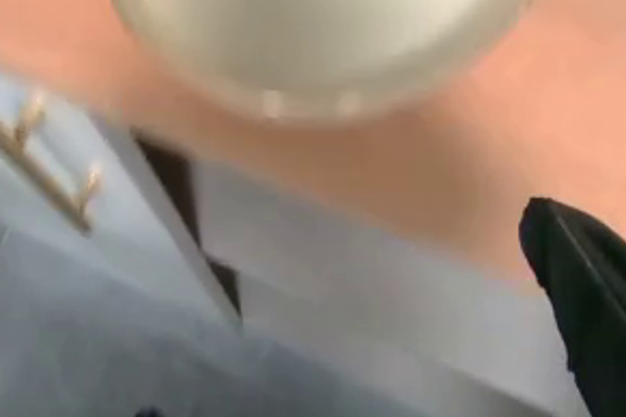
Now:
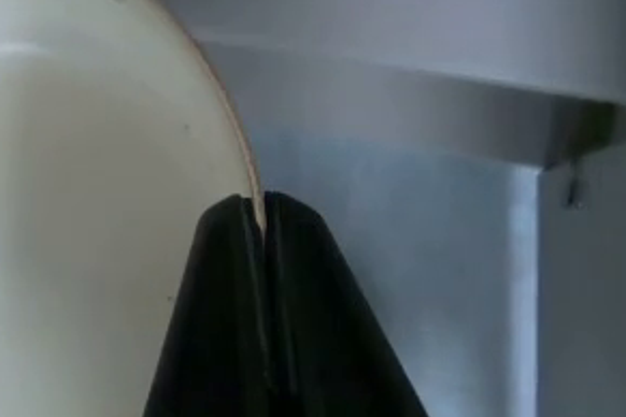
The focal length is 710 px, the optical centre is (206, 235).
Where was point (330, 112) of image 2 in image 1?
[370, 364]
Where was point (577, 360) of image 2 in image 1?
out of view
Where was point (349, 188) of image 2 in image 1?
out of view
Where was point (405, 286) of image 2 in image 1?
out of view
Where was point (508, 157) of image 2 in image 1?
out of view
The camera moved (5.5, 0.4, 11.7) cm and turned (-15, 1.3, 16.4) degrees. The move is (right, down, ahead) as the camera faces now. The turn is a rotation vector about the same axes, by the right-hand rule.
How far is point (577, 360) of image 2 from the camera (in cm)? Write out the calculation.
Match in image 1: out of view, so can't triangulate
Depth ≈ 54.8 cm
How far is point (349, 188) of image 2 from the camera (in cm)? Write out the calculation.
Match in image 1: out of view, so can't triangulate
Depth ≈ 80.4 cm
